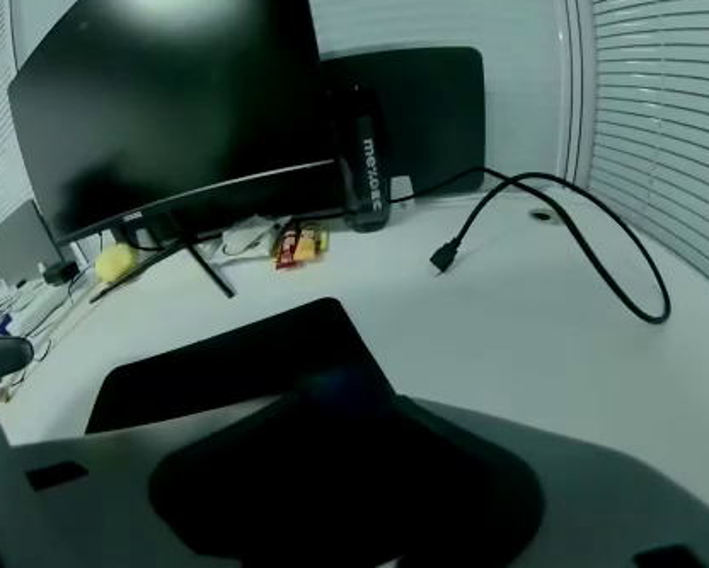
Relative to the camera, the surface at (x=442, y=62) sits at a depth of 29.0 cm.
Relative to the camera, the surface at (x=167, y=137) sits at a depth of 23.2 cm.
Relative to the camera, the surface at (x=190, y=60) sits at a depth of 18.7 cm.
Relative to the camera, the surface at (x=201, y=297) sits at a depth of 29.6 cm.
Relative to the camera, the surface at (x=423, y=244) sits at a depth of 31.5 cm.
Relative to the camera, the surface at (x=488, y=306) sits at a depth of 21.3 cm.
